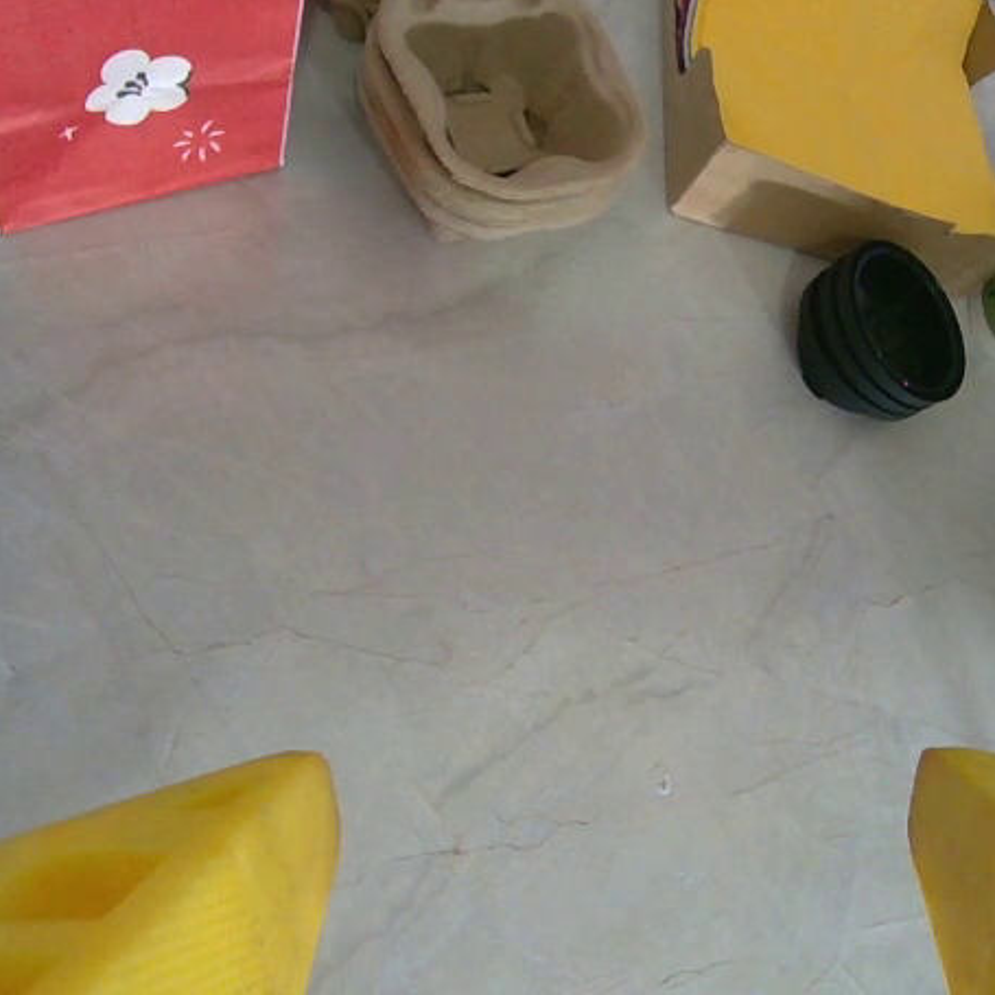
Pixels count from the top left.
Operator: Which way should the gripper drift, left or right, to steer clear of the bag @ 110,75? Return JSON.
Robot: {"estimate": "right"}
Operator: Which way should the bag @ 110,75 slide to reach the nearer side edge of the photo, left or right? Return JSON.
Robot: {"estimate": "left"}
